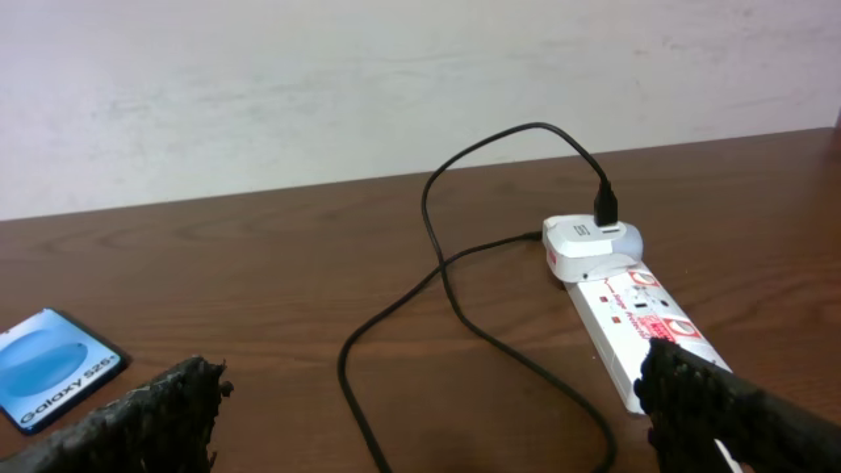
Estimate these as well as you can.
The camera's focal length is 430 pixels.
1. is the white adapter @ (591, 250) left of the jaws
nope
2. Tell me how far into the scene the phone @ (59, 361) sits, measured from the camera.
348 mm
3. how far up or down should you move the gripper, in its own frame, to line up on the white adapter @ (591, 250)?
72 mm down
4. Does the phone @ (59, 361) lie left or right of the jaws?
left
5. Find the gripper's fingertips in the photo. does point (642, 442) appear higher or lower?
lower
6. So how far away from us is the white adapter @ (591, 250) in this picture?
319 mm
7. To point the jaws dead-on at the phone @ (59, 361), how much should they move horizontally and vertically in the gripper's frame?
296 mm left, 169 mm down
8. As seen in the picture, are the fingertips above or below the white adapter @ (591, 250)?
below
